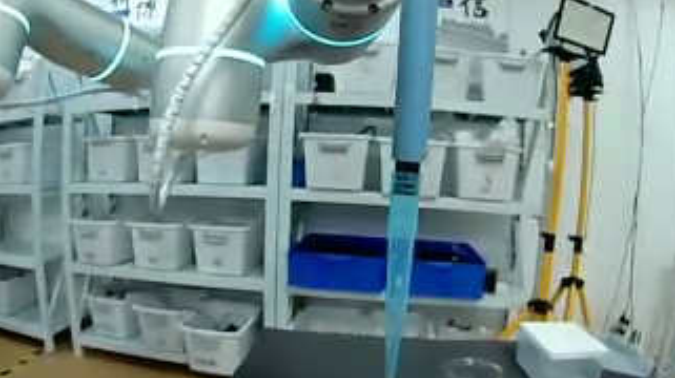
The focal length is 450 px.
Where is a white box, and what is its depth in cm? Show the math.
Pixel: (337, 158)
Edge pixels: (306, 160), (365, 163)
Size in the image = √((365 − 306)² + (163 − 160)²) = 59 px
Actual size ≈ 24.4 cm
Distance = focal length × actual size / size in the image = 450 × 24.4 / 59 = 186.1 cm
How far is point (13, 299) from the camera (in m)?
2.264
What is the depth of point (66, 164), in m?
1.964
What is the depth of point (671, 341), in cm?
218.4
